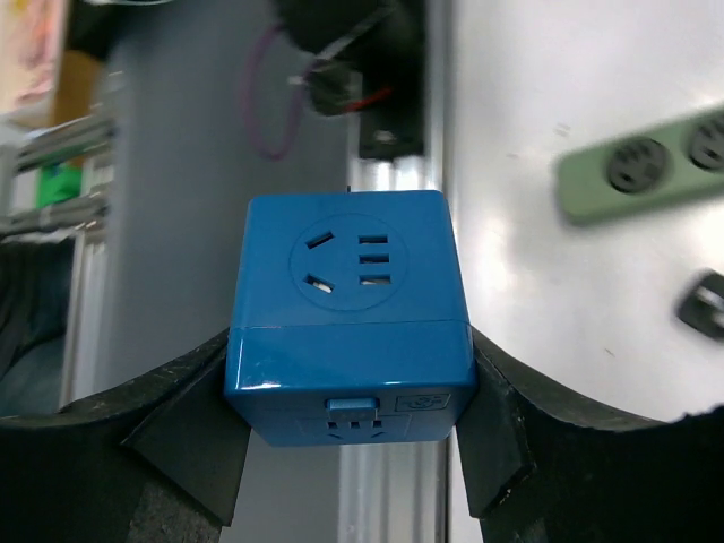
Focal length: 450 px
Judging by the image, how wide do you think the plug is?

Approx. 5.7 cm

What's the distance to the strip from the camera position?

Approx. 27.6 cm

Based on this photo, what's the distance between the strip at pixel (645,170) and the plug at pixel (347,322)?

Approx. 25.6 cm

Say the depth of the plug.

Approx. 10.7 cm

